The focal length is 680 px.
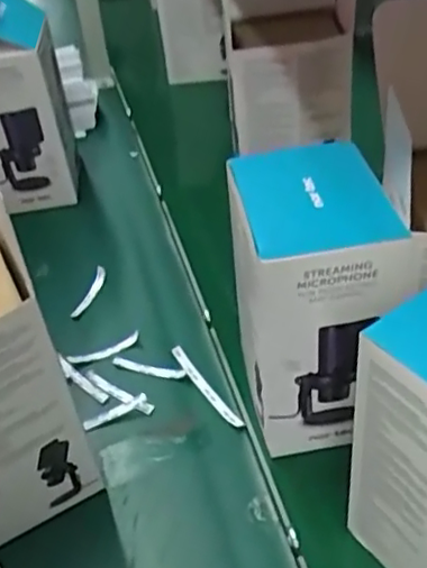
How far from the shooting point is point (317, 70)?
809 millimetres

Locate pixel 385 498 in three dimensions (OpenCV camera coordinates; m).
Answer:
(0.124, 0.154, 0.499)

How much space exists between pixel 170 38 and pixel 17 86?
48.4cm

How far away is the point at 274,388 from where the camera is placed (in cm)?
58.8

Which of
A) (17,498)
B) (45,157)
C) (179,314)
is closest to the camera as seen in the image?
(17,498)

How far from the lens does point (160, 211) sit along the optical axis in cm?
97.1

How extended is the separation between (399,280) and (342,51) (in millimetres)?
398

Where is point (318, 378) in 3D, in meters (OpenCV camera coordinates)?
(0.088, 0.079, 0.576)

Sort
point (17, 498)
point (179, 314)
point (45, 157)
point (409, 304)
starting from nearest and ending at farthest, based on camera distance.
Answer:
point (409, 304) → point (17, 498) → point (179, 314) → point (45, 157)

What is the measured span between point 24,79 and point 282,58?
323 mm

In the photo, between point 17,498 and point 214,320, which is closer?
point 17,498

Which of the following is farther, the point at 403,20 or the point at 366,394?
the point at 403,20

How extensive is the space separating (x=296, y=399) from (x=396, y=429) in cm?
15.8

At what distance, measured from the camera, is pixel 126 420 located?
0.677 metres

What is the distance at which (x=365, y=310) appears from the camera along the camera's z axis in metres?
0.532

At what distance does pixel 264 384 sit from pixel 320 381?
49 mm

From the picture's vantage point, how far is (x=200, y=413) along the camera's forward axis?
2.210 ft

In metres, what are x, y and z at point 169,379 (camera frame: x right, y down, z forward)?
(-0.046, 0.099, 0.708)

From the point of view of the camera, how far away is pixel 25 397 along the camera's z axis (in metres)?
0.503

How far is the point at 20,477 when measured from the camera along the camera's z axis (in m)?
0.551

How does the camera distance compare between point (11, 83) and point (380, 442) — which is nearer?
point (380, 442)

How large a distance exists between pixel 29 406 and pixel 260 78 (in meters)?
0.516

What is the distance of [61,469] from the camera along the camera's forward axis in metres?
0.572
